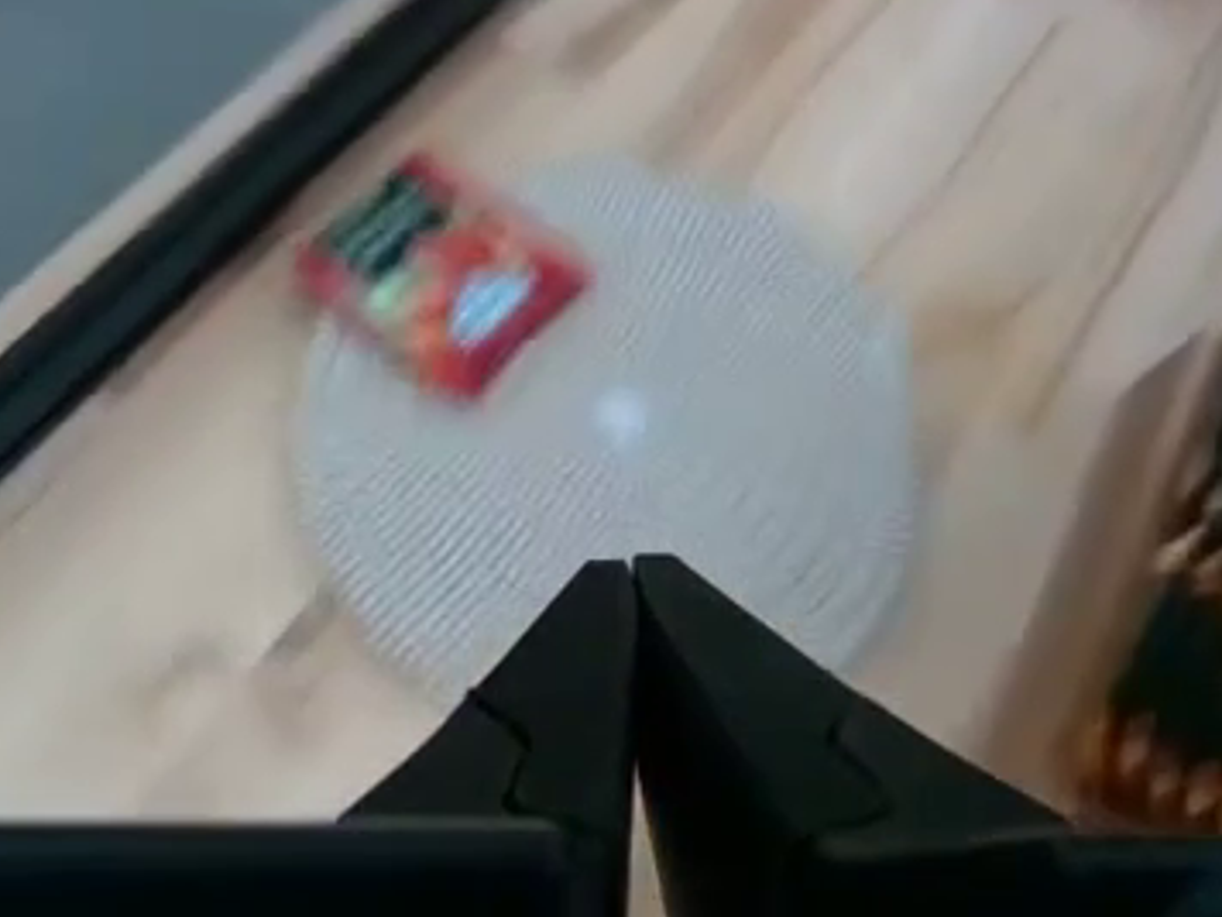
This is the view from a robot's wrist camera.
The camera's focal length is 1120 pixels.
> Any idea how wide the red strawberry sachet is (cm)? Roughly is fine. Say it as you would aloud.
seven centimetres
